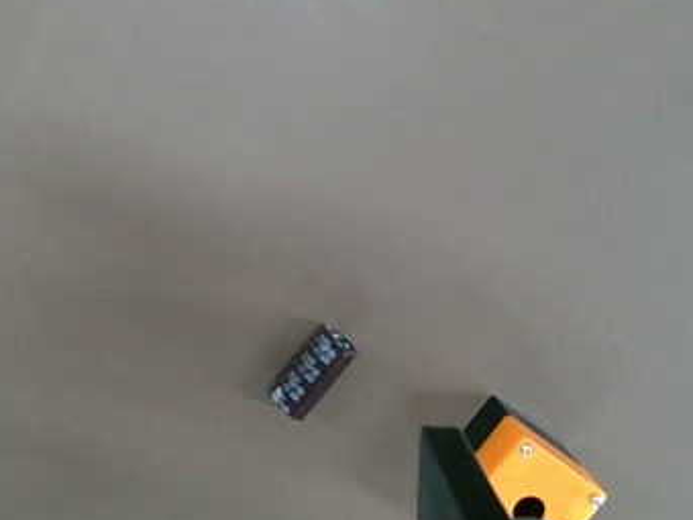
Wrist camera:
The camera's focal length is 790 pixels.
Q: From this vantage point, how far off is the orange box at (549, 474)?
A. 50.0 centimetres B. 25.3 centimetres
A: A.
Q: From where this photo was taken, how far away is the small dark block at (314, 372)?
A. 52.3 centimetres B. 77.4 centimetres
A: A.
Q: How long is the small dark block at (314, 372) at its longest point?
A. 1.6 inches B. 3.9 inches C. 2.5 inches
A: C.
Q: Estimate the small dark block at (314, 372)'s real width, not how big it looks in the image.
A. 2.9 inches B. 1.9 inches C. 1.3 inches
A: C.
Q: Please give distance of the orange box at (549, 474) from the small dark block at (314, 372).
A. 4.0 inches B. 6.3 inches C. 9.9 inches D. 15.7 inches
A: B.
